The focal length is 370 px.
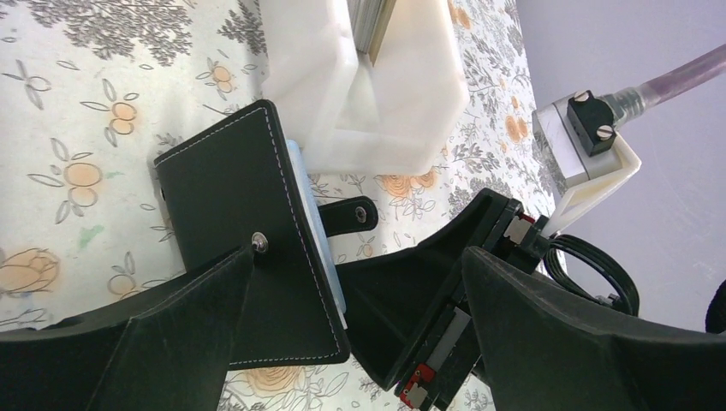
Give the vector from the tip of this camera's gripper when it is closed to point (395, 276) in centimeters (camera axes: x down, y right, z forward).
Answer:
(1.4, 1.7, 2.8)

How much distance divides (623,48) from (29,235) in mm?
724

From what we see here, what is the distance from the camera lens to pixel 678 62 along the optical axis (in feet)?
1.681

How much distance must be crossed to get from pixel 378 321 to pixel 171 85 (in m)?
0.163

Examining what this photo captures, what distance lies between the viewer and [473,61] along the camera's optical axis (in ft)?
1.531

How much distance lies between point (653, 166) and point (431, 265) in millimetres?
524

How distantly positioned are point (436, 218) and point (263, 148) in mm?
226

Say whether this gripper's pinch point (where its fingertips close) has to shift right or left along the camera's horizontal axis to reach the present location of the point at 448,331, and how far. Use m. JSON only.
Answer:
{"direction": "right", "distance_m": 0.037}

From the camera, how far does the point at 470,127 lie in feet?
1.382

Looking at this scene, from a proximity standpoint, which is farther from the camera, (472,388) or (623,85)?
(623,85)

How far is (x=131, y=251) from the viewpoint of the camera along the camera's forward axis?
6.52 inches

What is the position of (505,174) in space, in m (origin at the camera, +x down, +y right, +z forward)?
(-0.044, 0.176, 0.461)

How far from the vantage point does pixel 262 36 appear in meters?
0.242

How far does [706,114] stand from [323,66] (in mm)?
566

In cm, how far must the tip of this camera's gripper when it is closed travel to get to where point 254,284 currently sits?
4.5

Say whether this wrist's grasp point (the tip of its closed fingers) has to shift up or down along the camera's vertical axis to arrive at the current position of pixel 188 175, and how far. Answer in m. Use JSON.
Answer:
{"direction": "up", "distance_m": 0.033}

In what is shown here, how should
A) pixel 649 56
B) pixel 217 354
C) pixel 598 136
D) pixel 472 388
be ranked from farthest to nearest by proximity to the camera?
1. pixel 649 56
2. pixel 472 388
3. pixel 598 136
4. pixel 217 354

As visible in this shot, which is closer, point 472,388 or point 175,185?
point 175,185

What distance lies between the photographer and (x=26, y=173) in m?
0.146

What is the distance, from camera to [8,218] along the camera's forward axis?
0.459 feet

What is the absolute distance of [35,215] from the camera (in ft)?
0.477

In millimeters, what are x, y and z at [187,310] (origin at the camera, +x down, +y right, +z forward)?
(26, -47, 96)

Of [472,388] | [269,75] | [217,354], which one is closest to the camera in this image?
[217,354]

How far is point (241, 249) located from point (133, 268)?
0.062 m

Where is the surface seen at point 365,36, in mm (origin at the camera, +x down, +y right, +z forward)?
(-133, 1, 282)

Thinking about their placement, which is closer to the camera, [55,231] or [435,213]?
[55,231]

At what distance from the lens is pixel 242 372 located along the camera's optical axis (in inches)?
7.47
